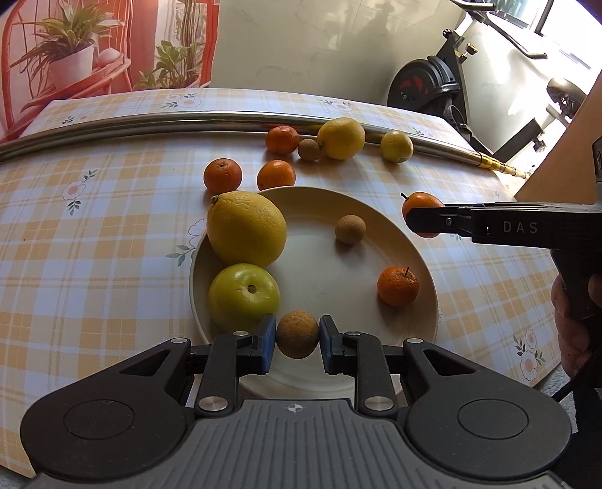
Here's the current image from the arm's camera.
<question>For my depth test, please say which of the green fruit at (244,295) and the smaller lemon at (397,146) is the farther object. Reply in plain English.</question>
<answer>Comparing the smaller lemon at (397,146) and the green fruit at (244,295), the more distant object is the smaller lemon.</answer>
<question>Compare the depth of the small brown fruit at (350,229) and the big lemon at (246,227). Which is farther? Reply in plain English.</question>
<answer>When the small brown fruit at (350,229) and the big lemon at (246,227) are compared by camera distance, the farther is the small brown fruit.</answer>
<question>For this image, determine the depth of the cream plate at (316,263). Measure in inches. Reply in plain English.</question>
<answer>The cream plate at (316,263) sits 9.6 in from the camera.</answer>
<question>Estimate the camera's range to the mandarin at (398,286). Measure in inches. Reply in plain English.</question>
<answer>Looking through the camera, the mandarin at (398,286) is about 8.5 in away.</answer>
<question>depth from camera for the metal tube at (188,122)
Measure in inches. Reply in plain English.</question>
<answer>From the lens, the metal tube at (188,122) is about 12.1 in away.</answer>
